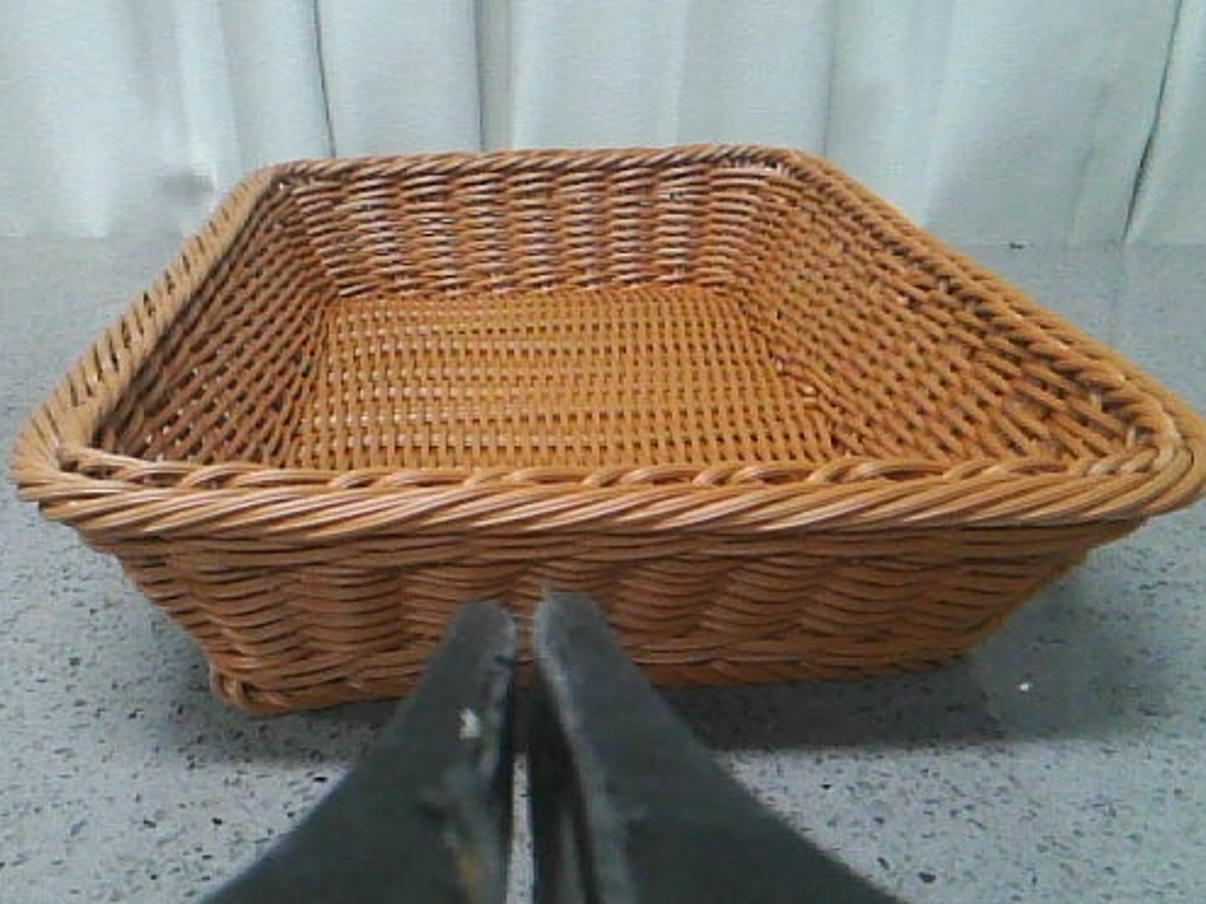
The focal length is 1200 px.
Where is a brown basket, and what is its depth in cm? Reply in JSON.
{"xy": [685, 383], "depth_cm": 42.2}
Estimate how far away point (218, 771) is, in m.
0.25
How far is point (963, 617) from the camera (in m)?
0.26
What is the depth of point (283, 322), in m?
0.43
